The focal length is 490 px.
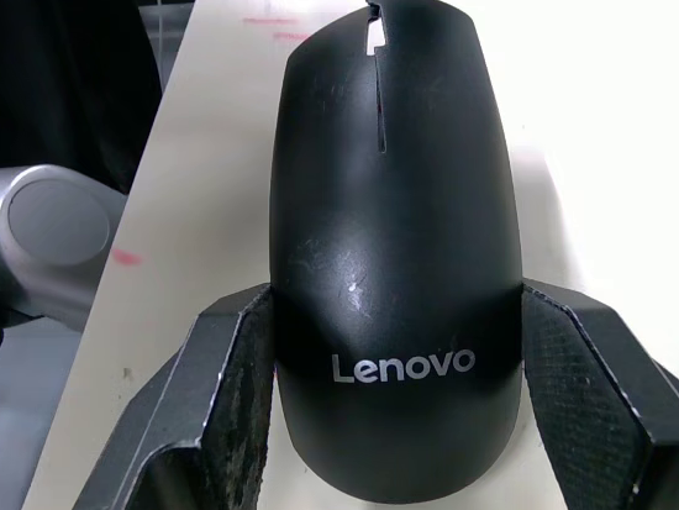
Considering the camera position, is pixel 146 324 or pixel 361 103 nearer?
pixel 361 103

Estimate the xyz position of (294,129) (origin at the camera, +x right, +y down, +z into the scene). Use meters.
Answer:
(-0.010, -0.027, 0.106)

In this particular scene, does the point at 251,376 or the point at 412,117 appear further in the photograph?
the point at 412,117

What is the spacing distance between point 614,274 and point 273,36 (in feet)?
0.50

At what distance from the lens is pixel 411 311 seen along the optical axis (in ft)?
0.28

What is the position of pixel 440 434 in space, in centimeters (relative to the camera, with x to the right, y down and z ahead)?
(1.8, 3.2, 8.5)

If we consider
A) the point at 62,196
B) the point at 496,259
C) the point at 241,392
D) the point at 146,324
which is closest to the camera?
the point at 241,392

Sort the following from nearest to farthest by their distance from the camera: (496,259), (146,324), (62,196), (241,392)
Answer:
1. (241,392)
2. (496,259)
3. (146,324)
4. (62,196)

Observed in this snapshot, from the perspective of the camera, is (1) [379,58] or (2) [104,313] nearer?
(1) [379,58]

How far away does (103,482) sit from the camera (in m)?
0.05

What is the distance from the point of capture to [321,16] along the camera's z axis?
20.4 centimetres

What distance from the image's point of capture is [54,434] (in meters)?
0.12

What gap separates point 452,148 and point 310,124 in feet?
0.10

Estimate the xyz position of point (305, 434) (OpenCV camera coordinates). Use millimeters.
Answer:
(-6, 34, 92)

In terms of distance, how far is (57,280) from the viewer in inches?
11.08

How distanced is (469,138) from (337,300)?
0.04m

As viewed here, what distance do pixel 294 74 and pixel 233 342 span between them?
7.0 centimetres

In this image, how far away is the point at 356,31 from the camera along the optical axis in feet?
0.35

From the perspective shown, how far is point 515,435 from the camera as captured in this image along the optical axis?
0.349 ft

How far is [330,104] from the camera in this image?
0.10 meters

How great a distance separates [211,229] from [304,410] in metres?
0.07

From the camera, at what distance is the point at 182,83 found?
7.24 inches

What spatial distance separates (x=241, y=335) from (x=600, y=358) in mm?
50
